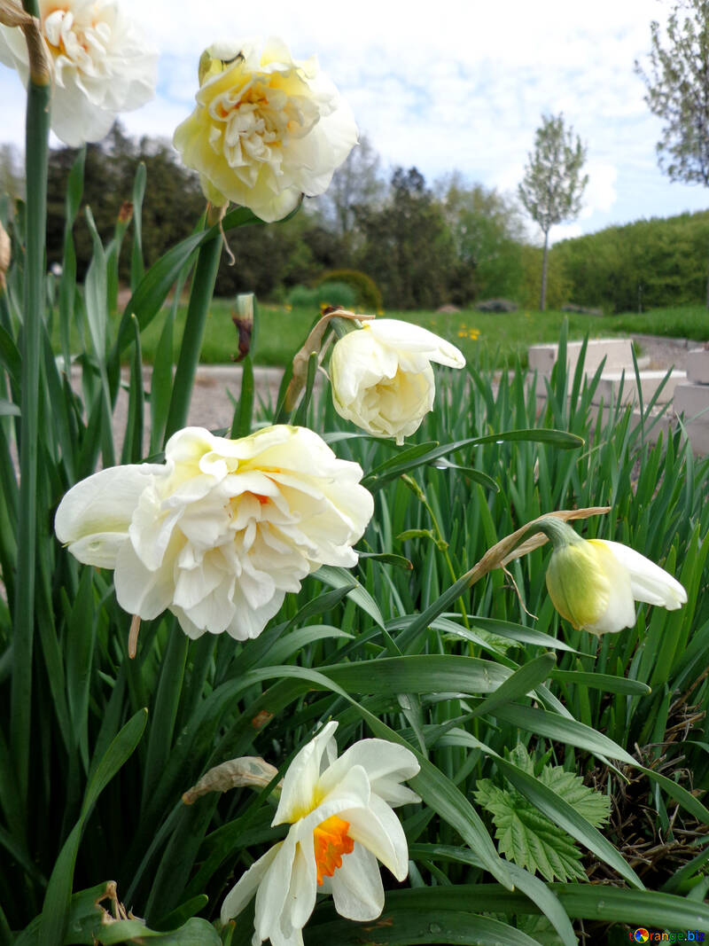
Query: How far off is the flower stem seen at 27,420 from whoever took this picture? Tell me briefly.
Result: It's roughly 34.9 cm from the lens.
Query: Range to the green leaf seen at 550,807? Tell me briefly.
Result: It's about 34.6 cm away.
